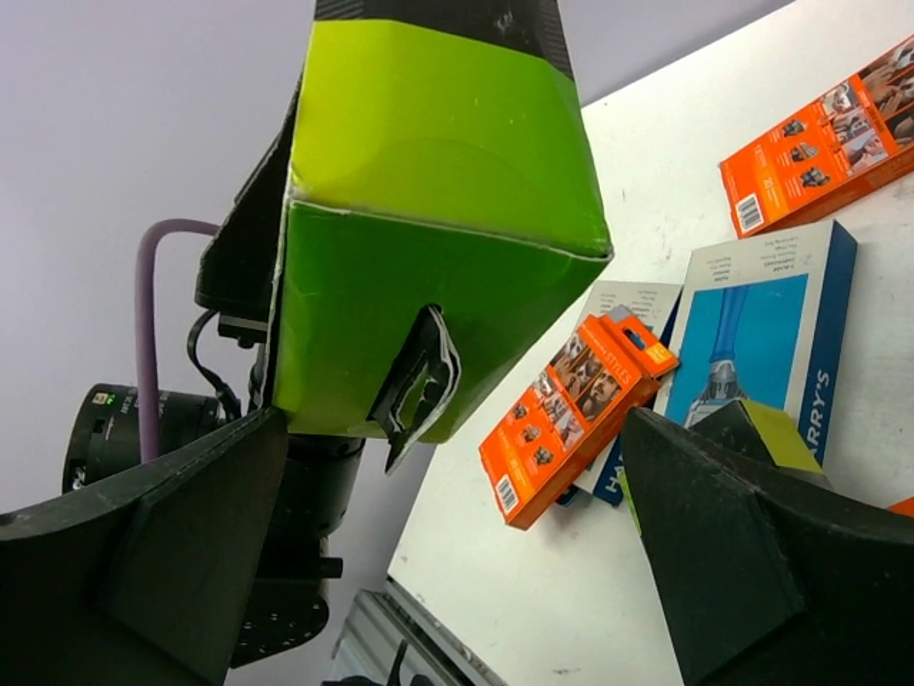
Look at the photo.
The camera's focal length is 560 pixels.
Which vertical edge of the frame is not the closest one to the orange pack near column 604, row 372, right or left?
left
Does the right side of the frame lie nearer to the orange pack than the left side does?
yes
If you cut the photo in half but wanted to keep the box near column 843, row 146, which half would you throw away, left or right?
left
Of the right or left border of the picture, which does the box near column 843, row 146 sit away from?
left
